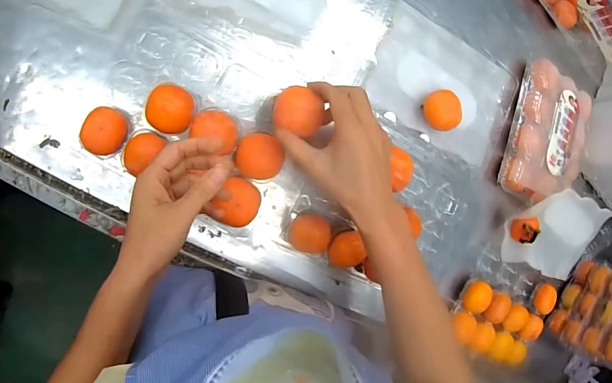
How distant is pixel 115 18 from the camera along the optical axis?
14.58 inches

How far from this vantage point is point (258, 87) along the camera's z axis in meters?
0.43

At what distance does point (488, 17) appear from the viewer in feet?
1.62

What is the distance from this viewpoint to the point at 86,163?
0.39 meters

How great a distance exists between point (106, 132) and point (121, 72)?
0.258 feet

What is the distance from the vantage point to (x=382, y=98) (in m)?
0.46

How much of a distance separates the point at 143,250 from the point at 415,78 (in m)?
0.37

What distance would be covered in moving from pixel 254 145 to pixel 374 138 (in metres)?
0.13

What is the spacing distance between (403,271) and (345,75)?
0.790 feet

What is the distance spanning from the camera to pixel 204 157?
0.34m

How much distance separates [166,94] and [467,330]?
1.657 feet

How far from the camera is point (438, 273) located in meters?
0.53

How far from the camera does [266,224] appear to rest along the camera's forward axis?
0.46 metres

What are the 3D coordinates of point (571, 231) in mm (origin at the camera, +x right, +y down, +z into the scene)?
(440, 60, 548)

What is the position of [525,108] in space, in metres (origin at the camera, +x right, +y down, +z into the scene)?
(0.318, -0.123, 0.507)

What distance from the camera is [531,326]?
1.836 feet

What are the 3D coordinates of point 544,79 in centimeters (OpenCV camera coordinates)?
(35.0, -16.6, 49.1)

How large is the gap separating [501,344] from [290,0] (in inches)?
22.78
